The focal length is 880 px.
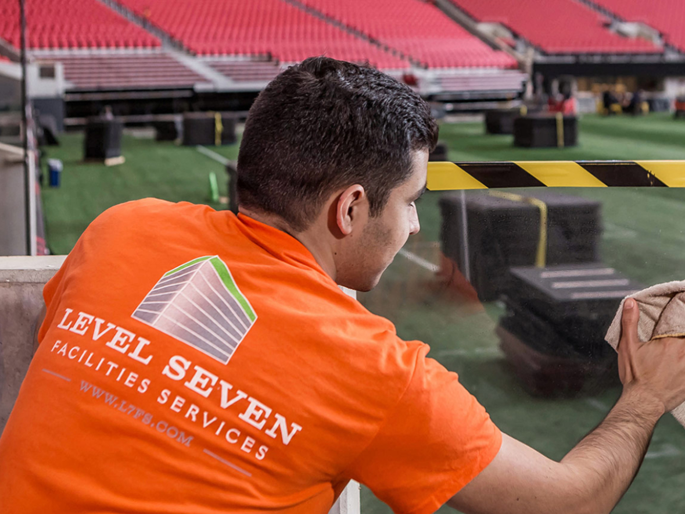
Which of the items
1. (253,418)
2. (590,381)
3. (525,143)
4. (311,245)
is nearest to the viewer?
(253,418)

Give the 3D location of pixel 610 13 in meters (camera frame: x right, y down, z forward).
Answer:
(11.51, -10.45, 36.77)

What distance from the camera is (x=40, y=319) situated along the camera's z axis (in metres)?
2.18

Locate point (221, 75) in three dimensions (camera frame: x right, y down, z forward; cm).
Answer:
(-365, -548, 2689)

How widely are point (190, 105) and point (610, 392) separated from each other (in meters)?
23.9

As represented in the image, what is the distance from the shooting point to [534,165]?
217 cm

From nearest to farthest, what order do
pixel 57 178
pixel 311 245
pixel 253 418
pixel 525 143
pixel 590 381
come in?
pixel 253 418
pixel 311 245
pixel 590 381
pixel 57 178
pixel 525 143

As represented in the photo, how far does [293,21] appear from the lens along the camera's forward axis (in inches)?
1235

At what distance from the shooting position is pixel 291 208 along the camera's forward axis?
4.87 feet

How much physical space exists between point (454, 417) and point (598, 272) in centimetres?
107

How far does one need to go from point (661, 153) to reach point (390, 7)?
19.4 meters

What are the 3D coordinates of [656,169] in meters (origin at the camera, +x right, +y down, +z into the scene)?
(0.78, -0.22, 2.13)

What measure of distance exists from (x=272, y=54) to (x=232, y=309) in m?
28.0

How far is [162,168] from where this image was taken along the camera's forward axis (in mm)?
15839

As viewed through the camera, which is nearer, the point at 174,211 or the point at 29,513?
the point at 29,513

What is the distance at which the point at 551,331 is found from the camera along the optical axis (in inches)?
89.3

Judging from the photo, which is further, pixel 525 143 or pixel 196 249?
pixel 525 143

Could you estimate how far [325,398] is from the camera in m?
1.28

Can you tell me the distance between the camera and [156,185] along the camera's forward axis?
14.0m

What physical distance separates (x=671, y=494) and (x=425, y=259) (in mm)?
1419

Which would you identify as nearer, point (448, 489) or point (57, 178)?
point (448, 489)

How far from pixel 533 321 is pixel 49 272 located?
1211 mm

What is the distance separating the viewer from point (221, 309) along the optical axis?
1.35 meters
